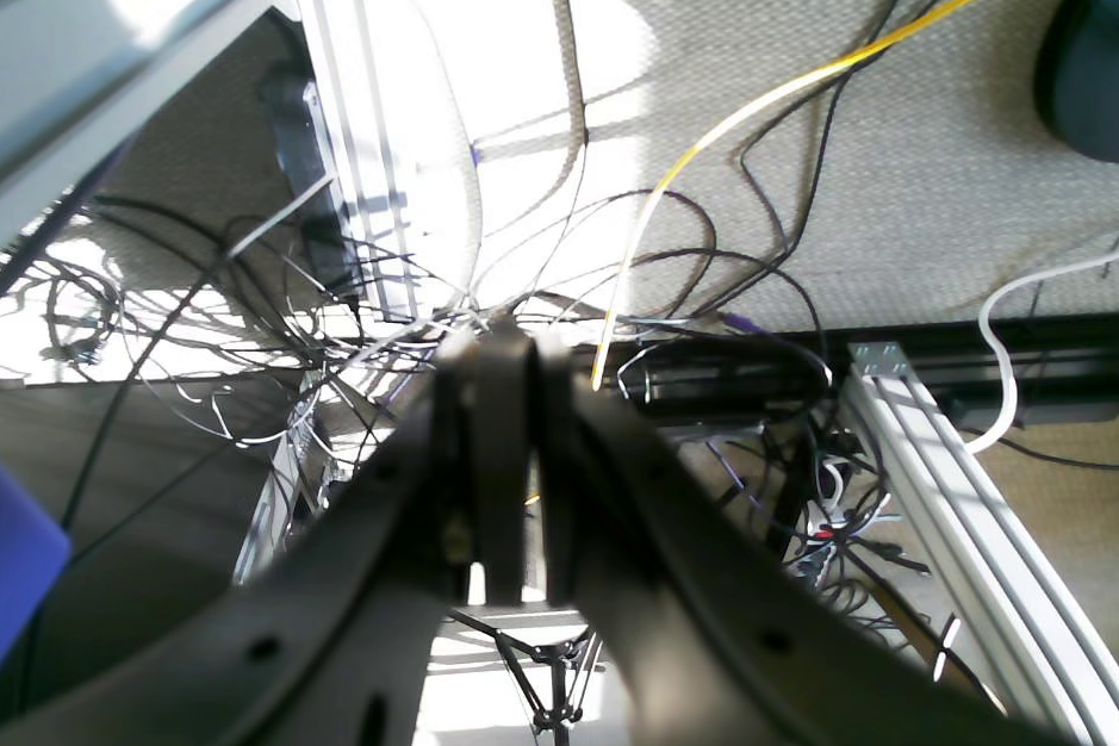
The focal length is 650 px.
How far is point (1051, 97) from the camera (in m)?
0.573
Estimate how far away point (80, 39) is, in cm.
17.2
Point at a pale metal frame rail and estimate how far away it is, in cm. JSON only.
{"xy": [938, 482], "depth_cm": 61.3}
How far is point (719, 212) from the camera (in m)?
0.686
